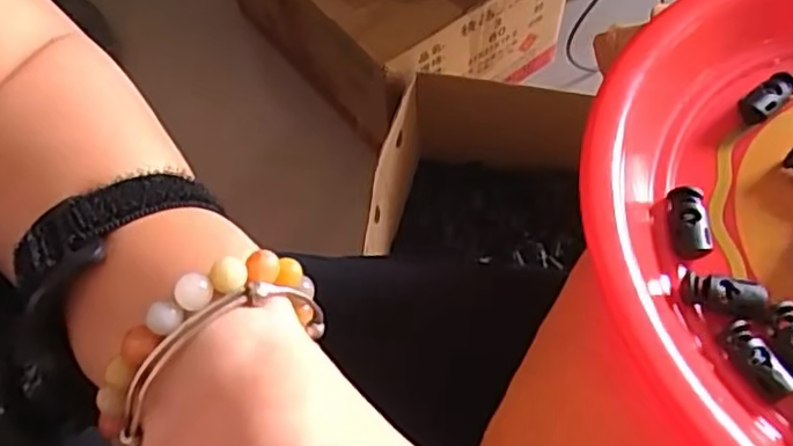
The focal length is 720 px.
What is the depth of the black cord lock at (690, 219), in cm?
28.0
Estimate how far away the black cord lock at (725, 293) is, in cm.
26.2
